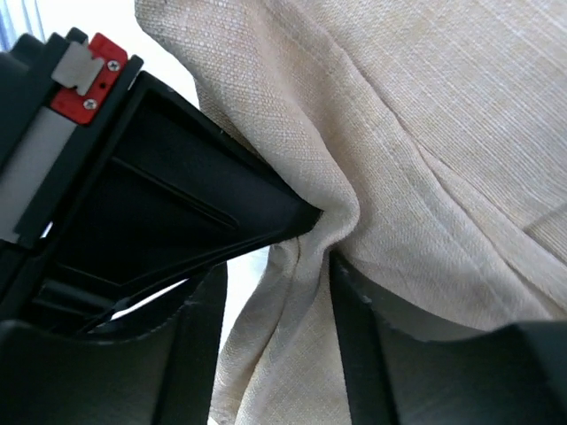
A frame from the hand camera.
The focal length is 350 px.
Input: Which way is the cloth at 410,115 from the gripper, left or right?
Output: Looks like right.
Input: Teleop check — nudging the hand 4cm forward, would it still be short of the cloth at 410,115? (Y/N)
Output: N.
